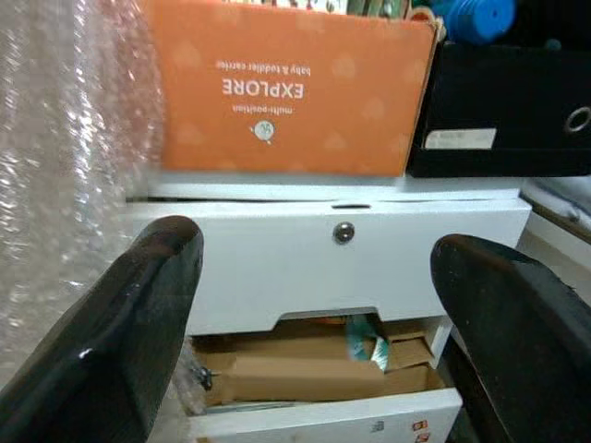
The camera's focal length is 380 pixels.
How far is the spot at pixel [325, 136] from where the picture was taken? The depth is 0.330 m.
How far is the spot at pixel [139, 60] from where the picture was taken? The depth is 0.254 m.
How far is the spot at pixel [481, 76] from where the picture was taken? The depth is 0.317 m.
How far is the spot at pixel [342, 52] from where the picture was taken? The depth is 0.299 m.
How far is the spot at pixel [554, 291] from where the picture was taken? The depth is 0.066 m.
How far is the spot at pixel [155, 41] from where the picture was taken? The depth is 0.271 m.
